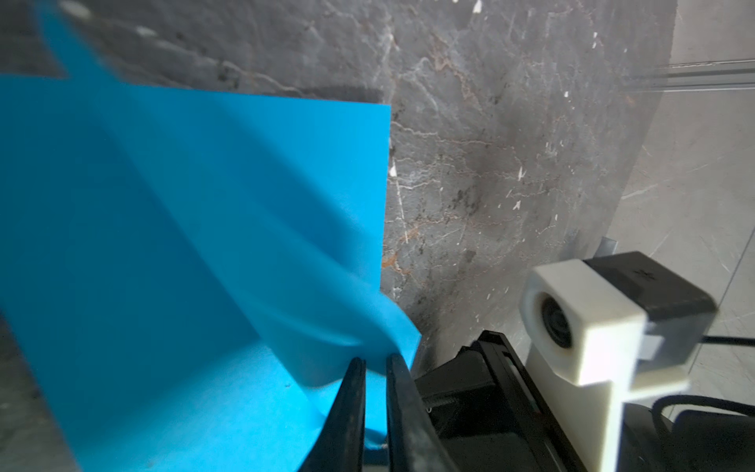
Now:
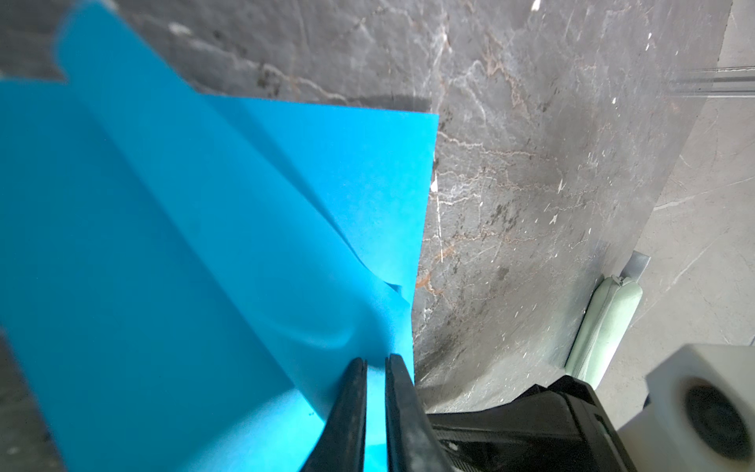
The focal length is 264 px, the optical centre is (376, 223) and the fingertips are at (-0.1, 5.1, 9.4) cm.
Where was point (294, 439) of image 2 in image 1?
[271, 409]
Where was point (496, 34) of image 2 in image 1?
[441, 34]
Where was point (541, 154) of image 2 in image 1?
[497, 143]
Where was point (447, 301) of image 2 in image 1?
[415, 280]
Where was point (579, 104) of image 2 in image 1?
[531, 97]
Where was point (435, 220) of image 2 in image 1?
[396, 203]
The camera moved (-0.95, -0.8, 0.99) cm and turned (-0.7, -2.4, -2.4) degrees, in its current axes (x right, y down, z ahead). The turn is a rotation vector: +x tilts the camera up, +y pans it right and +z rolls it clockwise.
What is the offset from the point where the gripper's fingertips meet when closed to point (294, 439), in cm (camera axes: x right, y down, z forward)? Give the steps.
Same point in image 1: (271, 409)
Lens distortion: small
Without the rotation = (271, 409) rotated by (0.7, 2.4, 2.4) degrees = (277, 397)
Shift in y = 397 - 439 = -42 px
Pixels from centre = 397 - 223 = 174 px
Depth = (focal length * move down - pixels from centre * move ahead) / shift = (264 * (-0.8) - 174 * 0.99) / (-42) = (-211.2 - 172.26) / (-42) = -383.46 / (-42) = 9.1 cm
Right of the camera ≈ -2.8 cm
Down from the camera ≈ 7.0 cm
From the fingertips = (right, down, depth) - fingertips = (-2.8, 7.0, 9.1) - (-0.1, 5.1, 9.4) = (-2.7, 1.9, -0.3) cm
Between the fingers? maybe
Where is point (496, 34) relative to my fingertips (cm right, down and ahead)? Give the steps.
Same point in image 1: (441, 34)
Lens distortion: small
Without the rotation = (441, 34) rotated by (0.7, 2.4, 2.4) degrees = (462, 30)
Shift in x = 462 - 496 = -34 px
Pixels from centre = 462 - 376 = 86 px
Depth = (focal length * move right - pixels from centre * move ahead) / shift = (264 * (-0.95) - 86 * 0.99) / (-34) = (-250.8 - 85.14) / (-34) = -335.94 / (-34) = 9.9 cm
Right of the camera ≈ 4.5 cm
Down from the camera ≈ -6.6 cm
From the fingertips = (right, down, depth) - fingertips = (4.5, -6.6, 9.9) - (-0.1, 5.1, 9.4) = (4.6, -11.7, 0.5) cm
Between the fingers? no
